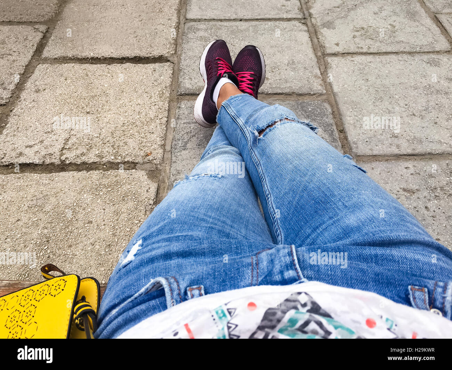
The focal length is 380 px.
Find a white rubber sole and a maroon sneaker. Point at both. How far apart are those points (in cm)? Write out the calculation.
White rubber sole: pixel (203, 94), depth ≈ 95.4 cm
Maroon sneaker: pixel (211, 76), depth ≈ 97.1 cm
Gap across the image ≈ 5.2 cm
Depth gap = 97.1 - 95.4 = 1.7 cm
Distance = sqrt(gap across the image^2 + depth gap^2) = sqrt(5.2^2 + 1.7^2) = 5.5 cm
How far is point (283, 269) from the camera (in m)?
0.466
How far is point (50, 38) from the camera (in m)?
1.185
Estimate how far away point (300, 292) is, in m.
0.437
